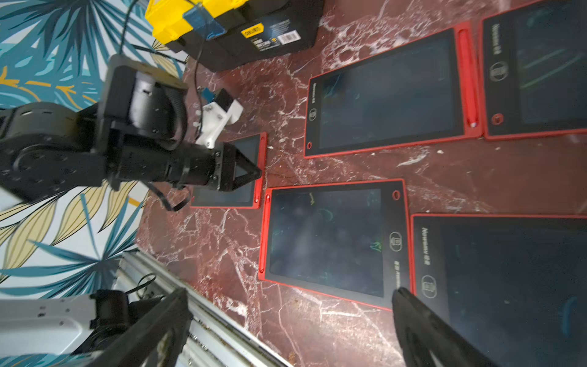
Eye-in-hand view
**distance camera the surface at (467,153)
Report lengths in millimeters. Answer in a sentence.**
The distance between the lens and the surface at (467,153) is 229 millimeters.

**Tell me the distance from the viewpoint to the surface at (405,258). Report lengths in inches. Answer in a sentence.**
The estimated depth of the surface at (405,258) from the camera is 9.3 inches.

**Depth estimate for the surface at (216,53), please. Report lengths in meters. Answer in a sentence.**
The range from the camera to the surface at (216,53) is 0.479 meters.

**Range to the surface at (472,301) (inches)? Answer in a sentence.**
The camera is separated from the surface at (472,301) by 7.9 inches.

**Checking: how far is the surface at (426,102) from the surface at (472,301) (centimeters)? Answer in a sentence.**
A straight line from the surface at (426,102) to the surface at (472,301) would be 21.0 centimeters long.

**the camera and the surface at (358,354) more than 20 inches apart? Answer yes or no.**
No.

